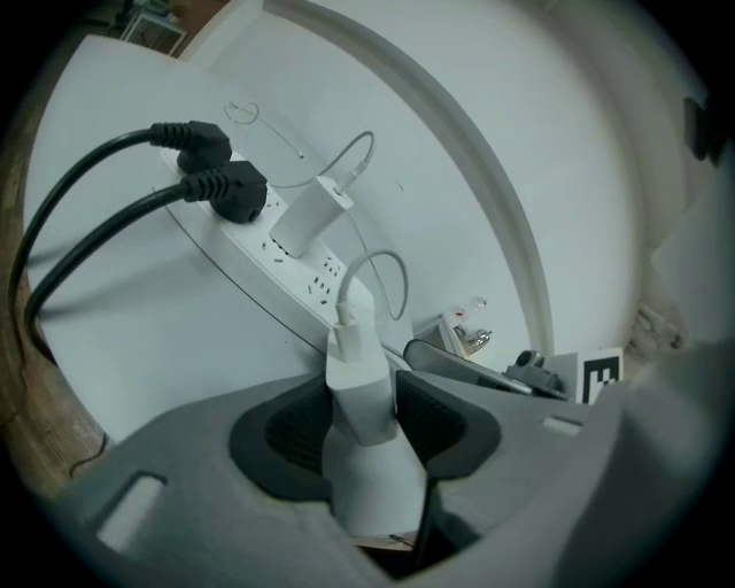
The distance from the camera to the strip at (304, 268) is 13.2 centimetres.
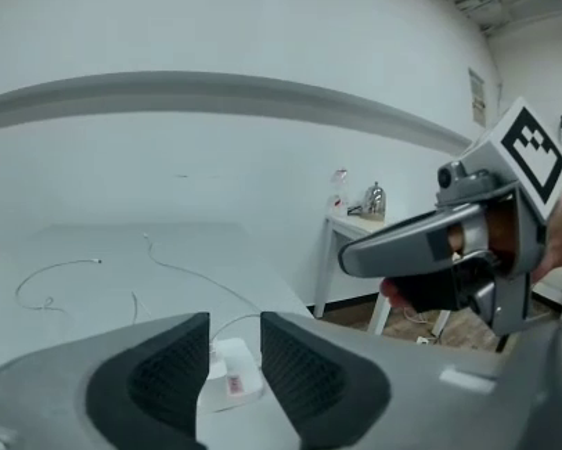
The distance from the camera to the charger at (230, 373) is 23.1 centimetres.
